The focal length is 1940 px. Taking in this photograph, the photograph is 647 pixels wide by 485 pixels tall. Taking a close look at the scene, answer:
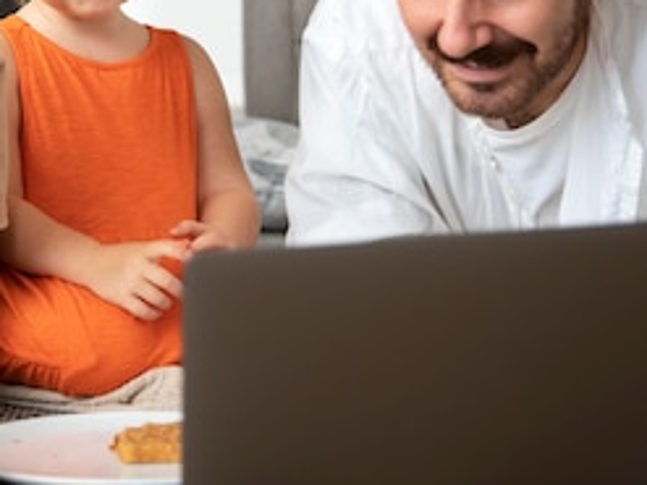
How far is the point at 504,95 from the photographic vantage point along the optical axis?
1.64m

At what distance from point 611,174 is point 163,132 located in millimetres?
585

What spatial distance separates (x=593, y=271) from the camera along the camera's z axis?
1.23 meters

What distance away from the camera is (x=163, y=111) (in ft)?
7.07

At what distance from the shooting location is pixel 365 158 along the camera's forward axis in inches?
71.9

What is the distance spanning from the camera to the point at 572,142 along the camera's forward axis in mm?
1787

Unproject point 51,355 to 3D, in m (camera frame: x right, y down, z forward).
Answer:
(-0.28, 0.12, 2.00)

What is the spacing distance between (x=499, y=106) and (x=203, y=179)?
24.9 inches

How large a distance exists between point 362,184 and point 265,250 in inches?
26.3

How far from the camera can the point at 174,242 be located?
2.01m

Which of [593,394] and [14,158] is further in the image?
[14,158]

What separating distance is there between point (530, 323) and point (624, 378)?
0.08m

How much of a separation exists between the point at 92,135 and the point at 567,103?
584 millimetres

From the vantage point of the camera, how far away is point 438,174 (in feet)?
6.06

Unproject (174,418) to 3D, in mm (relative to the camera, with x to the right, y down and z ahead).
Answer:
(-130, 152, 1688)

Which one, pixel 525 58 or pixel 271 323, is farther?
pixel 525 58

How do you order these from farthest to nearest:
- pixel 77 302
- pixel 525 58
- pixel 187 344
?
pixel 77 302 → pixel 525 58 → pixel 187 344

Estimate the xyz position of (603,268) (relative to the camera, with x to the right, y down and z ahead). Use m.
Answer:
(0.17, 0.02, 1.23)

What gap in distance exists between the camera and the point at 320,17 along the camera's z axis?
1.85 metres

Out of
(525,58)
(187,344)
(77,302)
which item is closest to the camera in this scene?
(187,344)

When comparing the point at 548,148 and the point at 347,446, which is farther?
the point at 548,148

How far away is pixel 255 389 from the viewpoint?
1198mm

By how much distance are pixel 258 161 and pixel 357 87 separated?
156 centimetres
